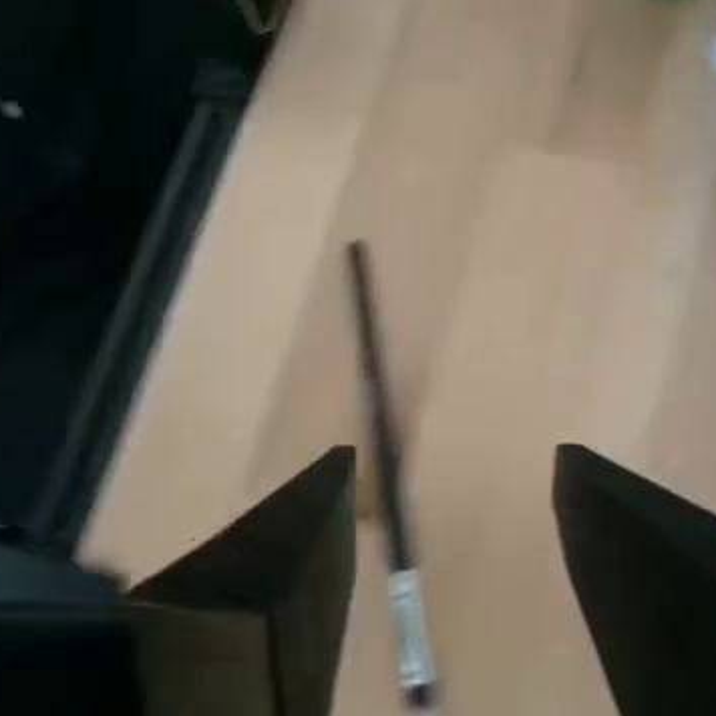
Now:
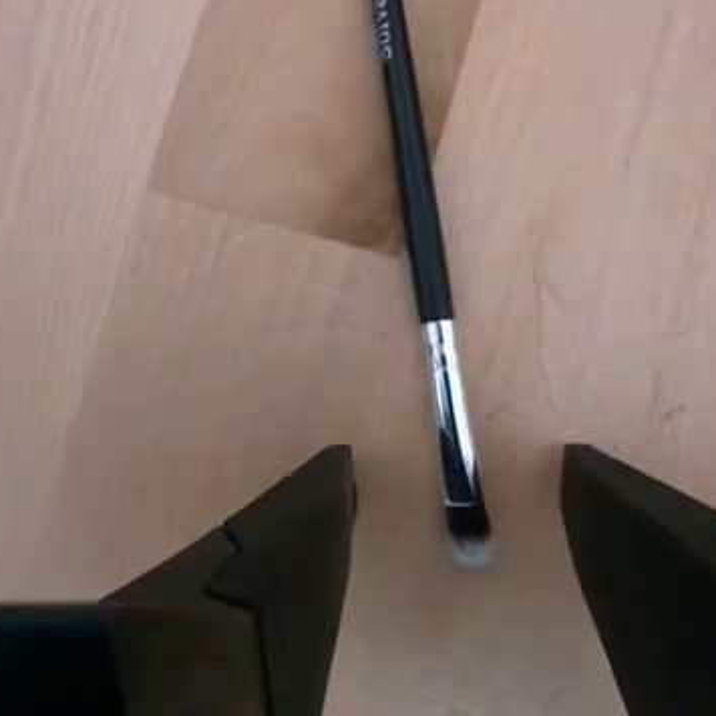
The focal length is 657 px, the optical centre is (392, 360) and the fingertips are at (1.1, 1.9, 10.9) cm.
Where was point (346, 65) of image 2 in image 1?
[357, 410]
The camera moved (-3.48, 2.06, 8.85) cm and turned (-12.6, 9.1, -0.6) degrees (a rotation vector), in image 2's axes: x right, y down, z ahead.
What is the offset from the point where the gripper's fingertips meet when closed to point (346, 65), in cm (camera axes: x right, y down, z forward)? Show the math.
In image 1: (357, 410)
Lens distortion: small
Without the rotation = (357, 410) rotated by (12.6, -9.1, 0.6) degrees = (250, 263)
Shift in y = 263 - 65 = 198 px
Pixels from centre = 263 - 360 = -97 px
Depth = (focal length * move down - pixels from centre * move ahead) / shift = (657 * 2.06 - (-97) * 8.85) / 198 = (1353.42 - (-858.45)) / 198 = 2211.87 / 198 = 11.2 cm
Right of the camera = (x - centre x) * depth / focal length = (346 - 392) * 11.2 / 657 = -0.8 cm
Down from the camera = (y - centre y) * depth / focal length = (65 - 360) * 11.2 / 657 = -5.0 cm
From the fingertips = (right, down, depth) - fingertips = (-0.8, -5.0, 11.2) - (1.1, 1.9, 10.9) = (-1.9, -6.9, 0.3) cm
Between the fingers? no
